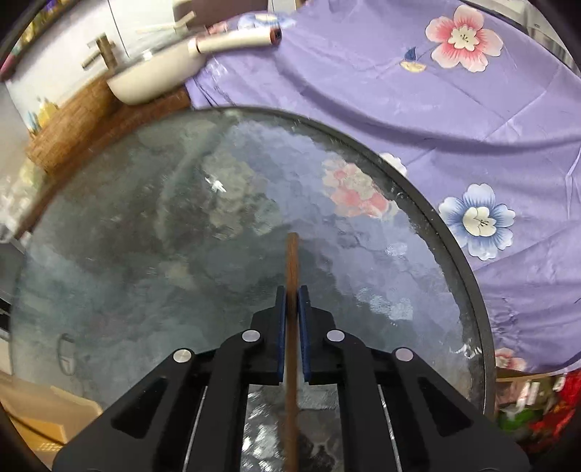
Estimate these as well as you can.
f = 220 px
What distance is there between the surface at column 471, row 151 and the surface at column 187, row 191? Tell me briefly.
It comes to 39.8 cm.

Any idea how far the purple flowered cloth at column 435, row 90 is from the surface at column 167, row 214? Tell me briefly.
I'd say 43.6 cm.

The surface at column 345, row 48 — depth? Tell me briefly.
32.4 cm, roughly.

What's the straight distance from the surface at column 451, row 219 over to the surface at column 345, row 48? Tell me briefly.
Close to 38.4 cm.

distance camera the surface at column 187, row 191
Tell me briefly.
It's roughly 20.8 cm from the lens.

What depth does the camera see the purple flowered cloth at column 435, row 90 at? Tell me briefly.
26.0 cm or so.

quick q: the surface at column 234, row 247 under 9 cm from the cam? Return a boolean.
False

